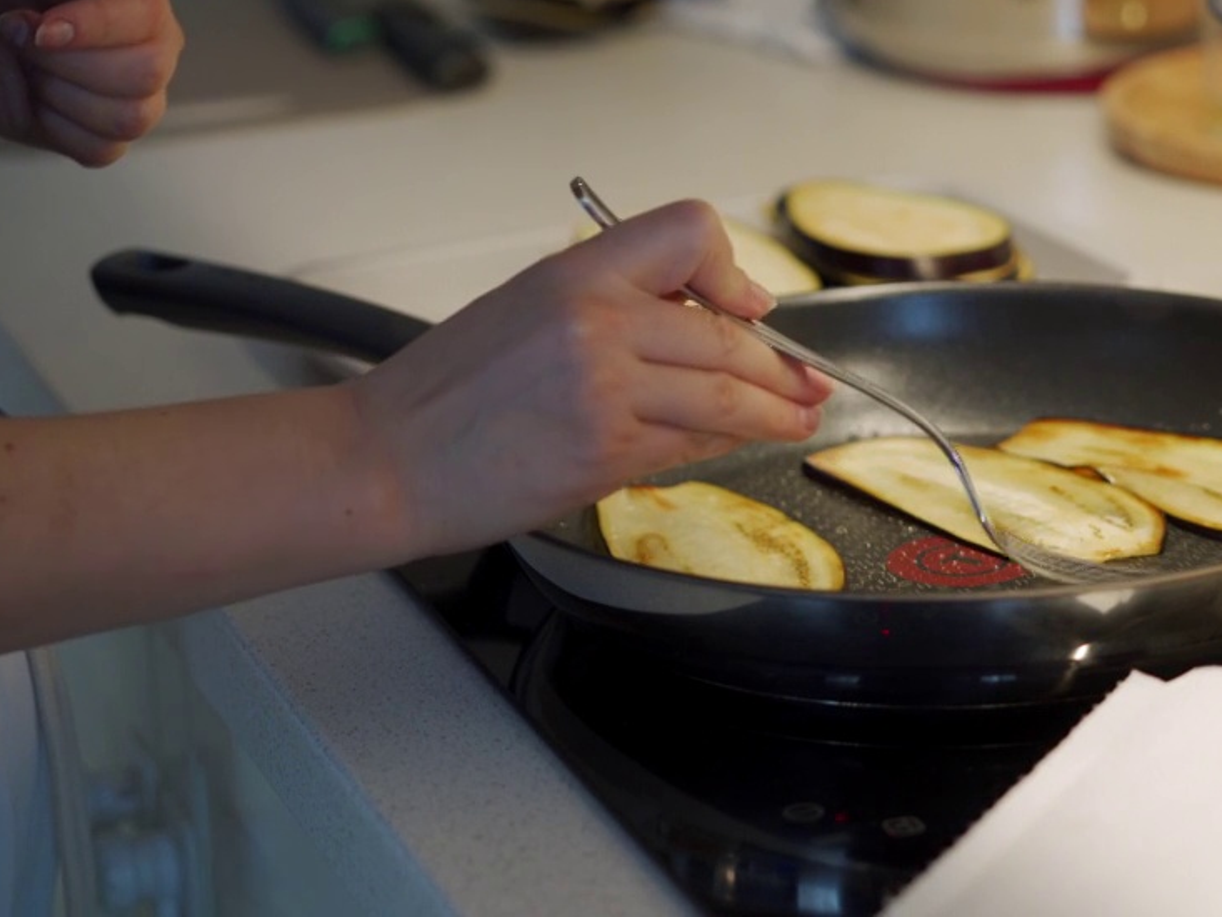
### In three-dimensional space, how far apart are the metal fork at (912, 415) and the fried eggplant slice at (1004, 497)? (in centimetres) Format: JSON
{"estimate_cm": 7.7}

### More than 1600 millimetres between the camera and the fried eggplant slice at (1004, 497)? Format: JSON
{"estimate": false}

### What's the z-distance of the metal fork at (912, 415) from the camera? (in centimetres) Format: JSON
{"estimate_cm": 103.2}

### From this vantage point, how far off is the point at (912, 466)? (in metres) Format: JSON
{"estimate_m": 1.130}

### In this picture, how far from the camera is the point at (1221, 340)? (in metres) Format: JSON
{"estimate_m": 1.163}

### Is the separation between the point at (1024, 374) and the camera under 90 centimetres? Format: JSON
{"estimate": false}

